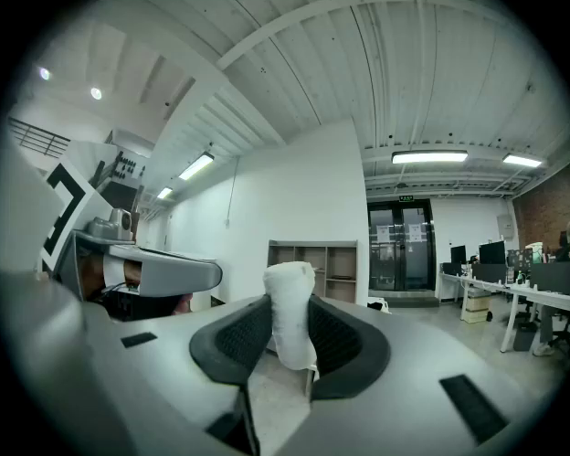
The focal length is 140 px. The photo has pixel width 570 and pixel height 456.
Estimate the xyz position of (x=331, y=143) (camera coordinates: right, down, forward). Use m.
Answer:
(0.544, -1.019, 1.448)

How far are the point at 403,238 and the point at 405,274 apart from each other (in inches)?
38.69

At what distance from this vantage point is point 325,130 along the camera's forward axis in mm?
1527

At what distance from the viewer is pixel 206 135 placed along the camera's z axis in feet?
5.85

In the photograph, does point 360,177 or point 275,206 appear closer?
point 360,177

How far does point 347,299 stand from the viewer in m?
1.07

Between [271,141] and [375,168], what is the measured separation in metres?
2.05

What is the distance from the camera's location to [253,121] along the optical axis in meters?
1.63

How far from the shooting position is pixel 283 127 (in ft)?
5.60

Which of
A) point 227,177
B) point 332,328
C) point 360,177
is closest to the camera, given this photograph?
point 332,328

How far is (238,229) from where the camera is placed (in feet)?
6.37

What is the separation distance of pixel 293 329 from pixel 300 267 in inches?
2.01

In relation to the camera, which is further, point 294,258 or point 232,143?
point 232,143

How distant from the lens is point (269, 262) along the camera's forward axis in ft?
4.66

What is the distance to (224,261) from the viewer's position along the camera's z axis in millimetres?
1992

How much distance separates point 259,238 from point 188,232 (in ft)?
7.39

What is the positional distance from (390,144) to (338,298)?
2396 millimetres

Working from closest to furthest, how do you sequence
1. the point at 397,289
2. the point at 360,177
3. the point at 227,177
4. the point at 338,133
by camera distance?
1. the point at 360,177
2. the point at 338,133
3. the point at 227,177
4. the point at 397,289

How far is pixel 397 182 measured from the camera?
2.32 meters

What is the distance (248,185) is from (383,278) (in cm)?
392.5

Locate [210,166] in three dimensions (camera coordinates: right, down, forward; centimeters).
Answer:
(-161.7, -132.1, 265.9)

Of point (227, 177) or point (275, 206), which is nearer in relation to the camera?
point (275, 206)

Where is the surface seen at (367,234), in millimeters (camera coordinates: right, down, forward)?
(724, 56, 1097)
